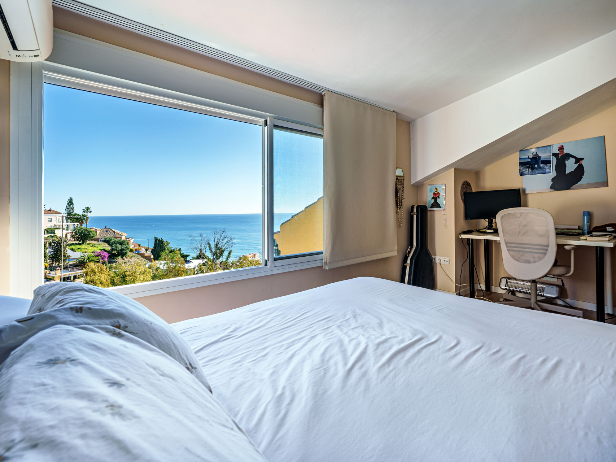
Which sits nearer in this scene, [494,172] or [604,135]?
[604,135]

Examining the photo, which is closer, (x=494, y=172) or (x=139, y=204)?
(x=139, y=204)

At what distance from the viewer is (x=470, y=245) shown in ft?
11.9

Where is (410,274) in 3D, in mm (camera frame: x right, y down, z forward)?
(1337, 563, 3799)

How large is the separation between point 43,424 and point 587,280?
4490 mm

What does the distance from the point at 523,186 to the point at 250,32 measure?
3.56 meters

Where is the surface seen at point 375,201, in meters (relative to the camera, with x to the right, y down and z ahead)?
(0.79, -0.34, 3.41)

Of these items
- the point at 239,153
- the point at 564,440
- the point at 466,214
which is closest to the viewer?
the point at 564,440

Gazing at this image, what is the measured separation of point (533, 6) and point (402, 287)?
2.03m

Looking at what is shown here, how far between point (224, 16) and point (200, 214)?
1.46 m

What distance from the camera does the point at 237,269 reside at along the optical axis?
2564 millimetres

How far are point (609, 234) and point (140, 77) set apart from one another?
13.5ft

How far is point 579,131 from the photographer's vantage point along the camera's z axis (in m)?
3.16

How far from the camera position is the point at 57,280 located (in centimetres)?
191

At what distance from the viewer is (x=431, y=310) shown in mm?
1390

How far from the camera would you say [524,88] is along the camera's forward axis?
9.15 ft

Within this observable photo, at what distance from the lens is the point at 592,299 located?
10.4ft

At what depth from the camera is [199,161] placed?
8.66 ft

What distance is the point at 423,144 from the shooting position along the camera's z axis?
12.4ft

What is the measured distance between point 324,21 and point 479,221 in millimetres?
3334

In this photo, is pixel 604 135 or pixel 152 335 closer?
pixel 152 335

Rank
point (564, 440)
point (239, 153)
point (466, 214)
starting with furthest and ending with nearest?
point (466, 214) > point (239, 153) > point (564, 440)

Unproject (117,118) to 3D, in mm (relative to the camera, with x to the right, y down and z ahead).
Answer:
(-1371, -809, 2120)
